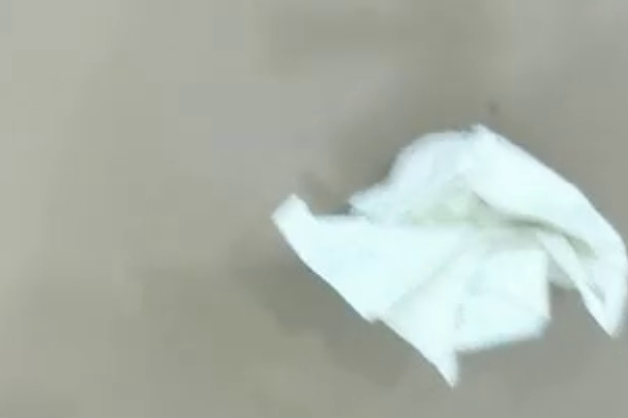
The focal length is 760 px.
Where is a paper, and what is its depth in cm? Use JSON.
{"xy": [450, 252], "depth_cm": 19.0}
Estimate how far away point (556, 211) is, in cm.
19.4
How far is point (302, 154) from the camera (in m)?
0.209
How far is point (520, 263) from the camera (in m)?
0.192
